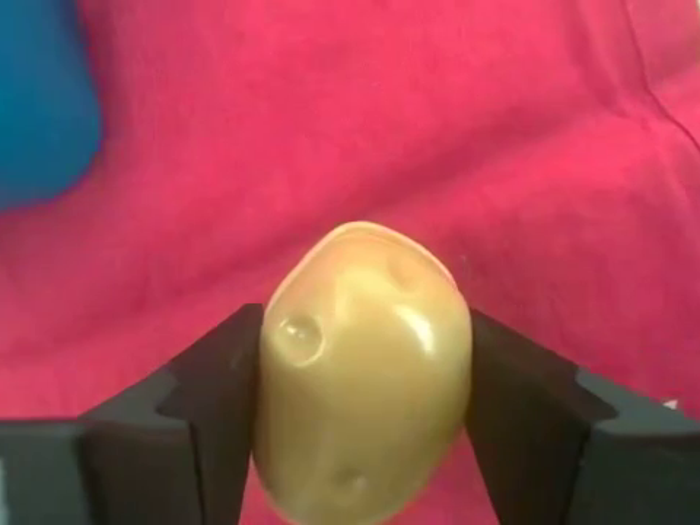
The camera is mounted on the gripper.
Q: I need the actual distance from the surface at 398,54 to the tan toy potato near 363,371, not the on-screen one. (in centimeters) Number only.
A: 8
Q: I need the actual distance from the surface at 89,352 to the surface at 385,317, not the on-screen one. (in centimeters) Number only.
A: 8
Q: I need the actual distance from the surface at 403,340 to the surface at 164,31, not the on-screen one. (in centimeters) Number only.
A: 10
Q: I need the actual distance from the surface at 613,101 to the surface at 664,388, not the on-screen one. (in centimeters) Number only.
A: 7
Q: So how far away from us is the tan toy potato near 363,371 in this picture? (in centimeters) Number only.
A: 8
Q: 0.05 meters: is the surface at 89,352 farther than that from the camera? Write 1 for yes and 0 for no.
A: 1
